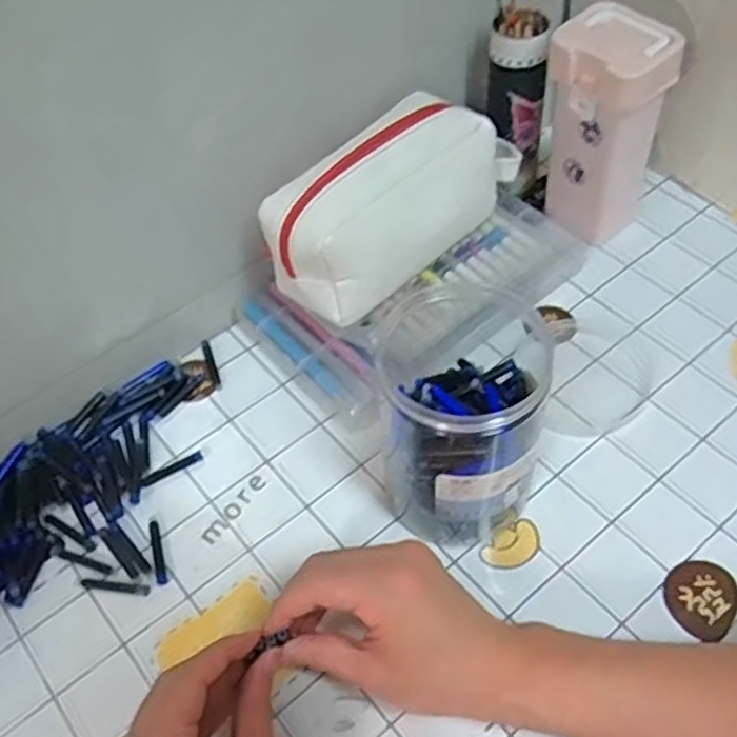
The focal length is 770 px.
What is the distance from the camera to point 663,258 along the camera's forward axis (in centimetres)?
67.2

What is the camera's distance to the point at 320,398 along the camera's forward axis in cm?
59.5

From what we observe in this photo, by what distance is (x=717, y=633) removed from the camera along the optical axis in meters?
0.472

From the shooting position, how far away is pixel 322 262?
52.3cm

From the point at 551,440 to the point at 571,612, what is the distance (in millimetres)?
123

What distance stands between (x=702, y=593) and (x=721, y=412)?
0.480 ft

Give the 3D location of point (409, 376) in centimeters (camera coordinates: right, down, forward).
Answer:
(3.1, 0.6, 58.7)

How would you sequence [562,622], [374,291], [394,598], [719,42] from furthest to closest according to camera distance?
[719,42] > [374,291] > [562,622] > [394,598]

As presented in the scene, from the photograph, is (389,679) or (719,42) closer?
(389,679)

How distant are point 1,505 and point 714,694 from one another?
0.465 meters

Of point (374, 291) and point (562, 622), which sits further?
point (374, 291)

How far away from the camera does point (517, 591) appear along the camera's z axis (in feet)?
1.632

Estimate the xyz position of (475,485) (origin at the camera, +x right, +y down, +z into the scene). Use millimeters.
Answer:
(63, 69, 450)

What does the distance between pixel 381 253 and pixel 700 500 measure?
0.913ft

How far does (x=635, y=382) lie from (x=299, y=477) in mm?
264

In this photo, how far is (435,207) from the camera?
1.889 ft

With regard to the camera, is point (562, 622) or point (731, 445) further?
point (731, 445)

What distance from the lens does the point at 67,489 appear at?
0.557 metres

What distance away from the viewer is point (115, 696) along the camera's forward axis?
473 millimetres

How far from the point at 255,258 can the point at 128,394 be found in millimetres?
148

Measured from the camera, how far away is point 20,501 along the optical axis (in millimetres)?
550

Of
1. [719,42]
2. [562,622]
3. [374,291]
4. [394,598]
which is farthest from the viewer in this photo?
[719,42]

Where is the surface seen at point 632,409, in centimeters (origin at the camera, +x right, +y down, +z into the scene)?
(19.6, 3.0, 57.1)
